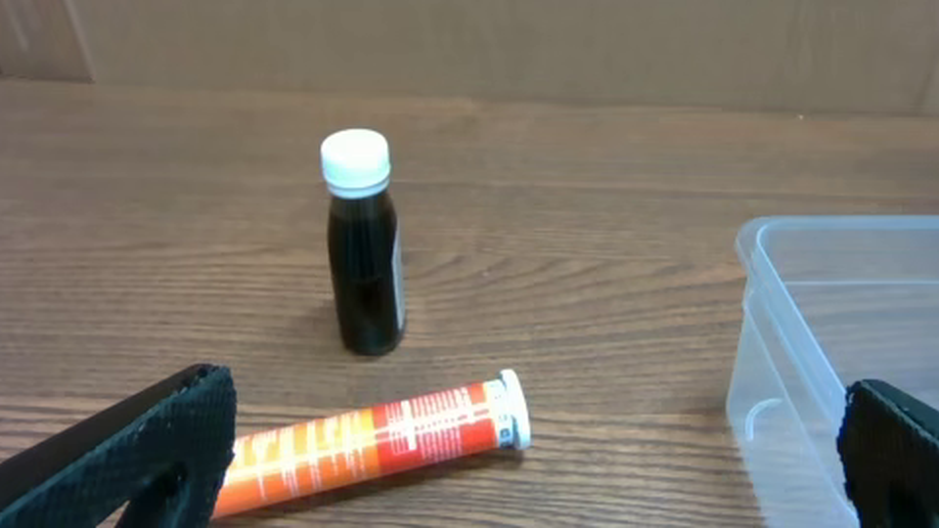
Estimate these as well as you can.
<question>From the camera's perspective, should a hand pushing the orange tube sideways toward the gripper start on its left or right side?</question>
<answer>left</answer>
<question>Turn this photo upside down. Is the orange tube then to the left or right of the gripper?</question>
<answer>right</answer>
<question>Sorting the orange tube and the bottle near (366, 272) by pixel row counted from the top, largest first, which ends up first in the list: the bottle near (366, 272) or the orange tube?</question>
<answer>the orange tube</answer>
